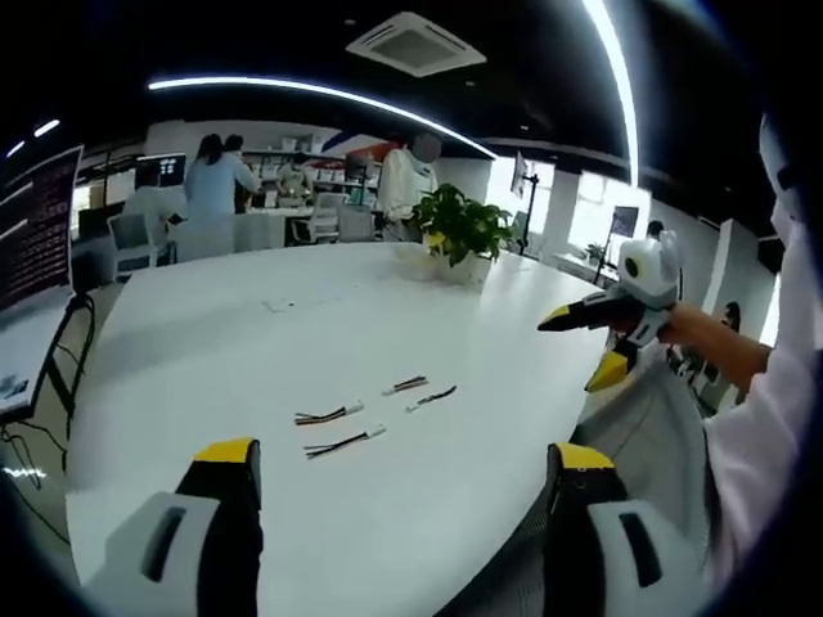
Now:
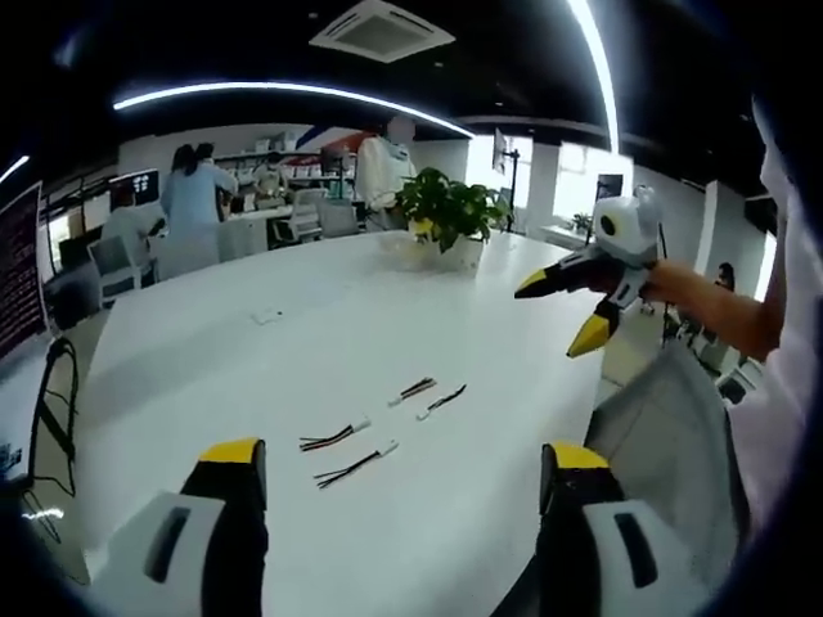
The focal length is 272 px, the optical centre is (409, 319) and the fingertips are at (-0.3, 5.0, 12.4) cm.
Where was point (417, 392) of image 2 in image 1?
[409, 387]
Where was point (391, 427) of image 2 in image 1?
[381, 413]
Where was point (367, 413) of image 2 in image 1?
[361, 399]
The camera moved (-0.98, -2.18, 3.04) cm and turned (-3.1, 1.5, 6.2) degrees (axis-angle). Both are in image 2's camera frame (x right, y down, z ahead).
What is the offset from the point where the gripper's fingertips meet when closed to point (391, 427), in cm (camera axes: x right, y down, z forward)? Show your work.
Match in image 1: (381, 413)
Lens distortion: small
Without the rotation = (381, 413) rotated by (3.1, -1.5, -6.2) degrees = (384, 400)
Disparity in y = 400 - 427 = -27 px
Pixels from centre = 400 - 319 = 81 px
Depth = (focal length * move down - pixels from centre * move ahead) / disparity = (272 * (-2.18) - 81 * 3.04) / (-27) = (-592.96 - 246.24) / (-27) = -839.2 / (-27) = 31.1 cm
Right of the camera: about -2.2 cm
Down from the camera: about 13.0 cm
Offset = (right, down, depth) - fingertips = (-2.2, 13.0, 31.1) - (-0.3, 5.0, 12.4) = (-1.9, 8.0, 18.7) cm
Would the fingertips close on that exact spot? no
